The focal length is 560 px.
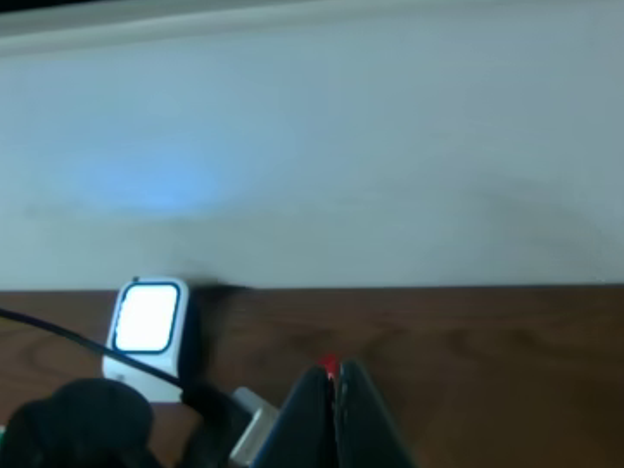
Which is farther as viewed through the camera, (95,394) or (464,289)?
(464,289)

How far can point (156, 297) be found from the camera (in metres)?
0.661

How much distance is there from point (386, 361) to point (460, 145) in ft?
0.840

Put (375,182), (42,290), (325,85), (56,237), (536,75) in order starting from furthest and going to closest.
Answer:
1. (42,290)
2. (56,237)
3. (375,182)
4. (325,85)
5. (536,75)

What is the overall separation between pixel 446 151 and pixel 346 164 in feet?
0.349

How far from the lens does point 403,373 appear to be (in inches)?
24.72

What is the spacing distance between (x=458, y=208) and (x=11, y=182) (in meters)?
0.538

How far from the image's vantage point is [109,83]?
1.879 feet

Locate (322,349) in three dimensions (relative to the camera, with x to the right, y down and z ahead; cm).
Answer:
(1.3, 13.5, 66.9)

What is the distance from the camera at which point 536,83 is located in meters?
0.501

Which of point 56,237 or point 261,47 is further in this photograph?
point 56,237

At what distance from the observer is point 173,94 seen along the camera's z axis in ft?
1.868

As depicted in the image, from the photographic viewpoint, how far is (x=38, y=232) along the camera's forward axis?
747 millimetres

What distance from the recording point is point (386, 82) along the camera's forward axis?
0.523m

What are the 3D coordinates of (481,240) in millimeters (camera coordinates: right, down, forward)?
(197, 7, 648)

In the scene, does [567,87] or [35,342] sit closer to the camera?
[567,87]

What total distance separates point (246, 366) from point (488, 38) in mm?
444

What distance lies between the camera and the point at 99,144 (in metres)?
0.630

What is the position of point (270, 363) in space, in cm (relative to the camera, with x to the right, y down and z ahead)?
(-4.8, 15.1, 66.7)

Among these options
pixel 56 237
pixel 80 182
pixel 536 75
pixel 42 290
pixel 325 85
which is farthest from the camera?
pixel 42 290

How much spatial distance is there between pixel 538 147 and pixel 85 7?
18.75 inches

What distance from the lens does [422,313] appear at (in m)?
0.682

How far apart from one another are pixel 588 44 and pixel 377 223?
28.8 centimetres
